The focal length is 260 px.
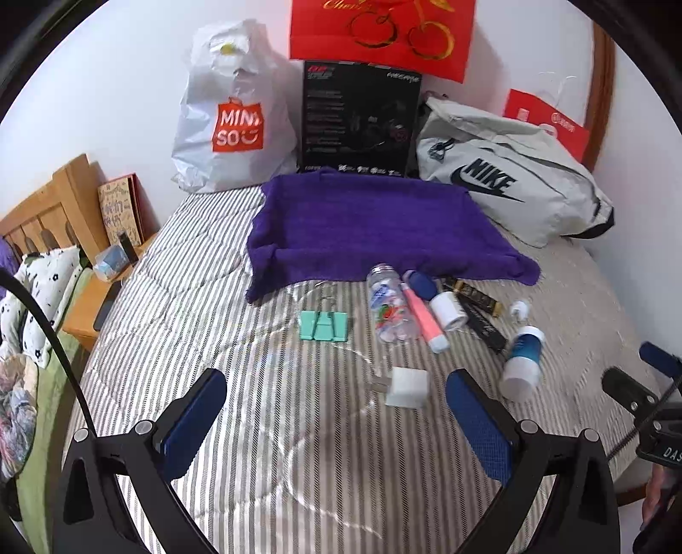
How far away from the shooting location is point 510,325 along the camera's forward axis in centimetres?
25.7

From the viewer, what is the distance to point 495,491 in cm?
14.0

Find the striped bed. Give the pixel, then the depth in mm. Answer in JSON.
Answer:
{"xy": [341, 460], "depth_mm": 167}

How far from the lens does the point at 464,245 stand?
1.129 feet

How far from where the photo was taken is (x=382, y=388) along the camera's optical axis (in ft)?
0.683

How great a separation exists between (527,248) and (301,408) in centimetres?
44.3

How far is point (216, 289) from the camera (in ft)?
0.896

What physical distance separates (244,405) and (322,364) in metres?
0.076

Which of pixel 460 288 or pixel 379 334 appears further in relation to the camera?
pixel 460 288

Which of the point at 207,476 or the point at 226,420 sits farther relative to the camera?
the point at 226,420

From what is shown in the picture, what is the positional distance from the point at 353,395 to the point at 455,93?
1.965ft

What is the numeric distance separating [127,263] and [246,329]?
557mm

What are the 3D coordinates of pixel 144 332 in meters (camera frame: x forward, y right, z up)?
(0.227, -0.209, -0.040)

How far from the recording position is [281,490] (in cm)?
14.8

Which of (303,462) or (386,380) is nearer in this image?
(303,462)

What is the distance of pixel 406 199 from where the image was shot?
416 millimetres

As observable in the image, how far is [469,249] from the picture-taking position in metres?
0.338

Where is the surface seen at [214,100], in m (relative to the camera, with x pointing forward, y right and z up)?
(0.294, -0.193, 0.308)
